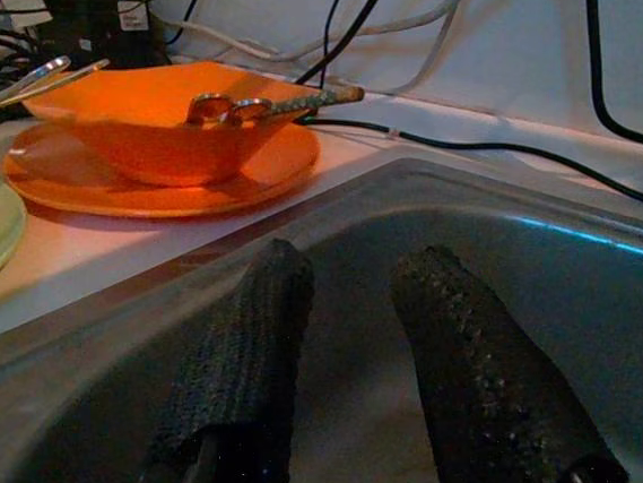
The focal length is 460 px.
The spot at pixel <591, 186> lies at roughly 348mm from the camera.
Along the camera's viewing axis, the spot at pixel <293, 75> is 492mm out.
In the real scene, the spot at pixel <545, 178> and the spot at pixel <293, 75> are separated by 284mm, point to point.
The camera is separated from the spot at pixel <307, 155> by 346mm.
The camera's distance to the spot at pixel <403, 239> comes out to 309mm.
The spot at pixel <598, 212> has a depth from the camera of 313mm.
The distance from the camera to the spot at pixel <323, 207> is 302mm.
